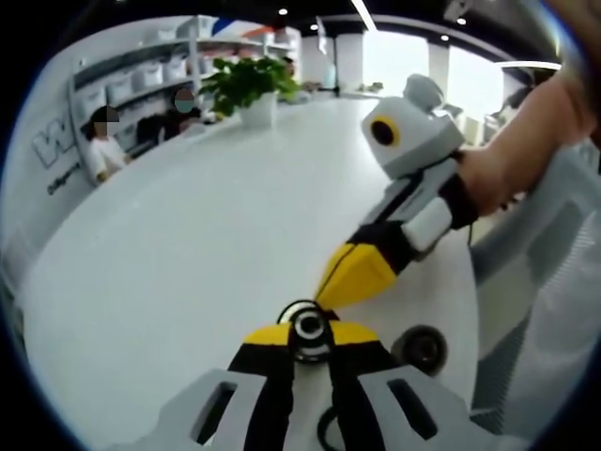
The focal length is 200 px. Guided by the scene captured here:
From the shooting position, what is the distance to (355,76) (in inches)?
136.18

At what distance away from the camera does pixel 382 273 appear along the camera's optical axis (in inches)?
4.10

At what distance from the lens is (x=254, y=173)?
34.1cm

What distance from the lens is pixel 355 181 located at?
296mm

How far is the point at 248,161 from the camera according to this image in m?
0.390

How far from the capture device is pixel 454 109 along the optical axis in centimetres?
59.2

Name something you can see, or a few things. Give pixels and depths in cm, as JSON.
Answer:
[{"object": "small metal wheel", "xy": [309, 324], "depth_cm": 12.3}]

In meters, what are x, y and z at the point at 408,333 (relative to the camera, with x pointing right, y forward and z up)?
(0.070, 0.111, -0.070)

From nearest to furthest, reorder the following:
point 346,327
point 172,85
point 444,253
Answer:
point 346,327
point 444,253
point 172,85

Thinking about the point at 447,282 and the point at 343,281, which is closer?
the point at 343,281

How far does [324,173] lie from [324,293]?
0.248 metres

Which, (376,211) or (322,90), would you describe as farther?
(322,90)

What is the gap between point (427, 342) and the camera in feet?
0.331

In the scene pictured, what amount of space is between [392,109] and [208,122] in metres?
1.098

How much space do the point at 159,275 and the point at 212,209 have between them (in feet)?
0.406

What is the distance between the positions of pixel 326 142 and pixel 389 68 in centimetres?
469.2

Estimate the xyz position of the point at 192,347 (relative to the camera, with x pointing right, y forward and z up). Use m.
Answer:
(-0.094, 0.123, -0.095)

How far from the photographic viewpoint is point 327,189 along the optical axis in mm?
283
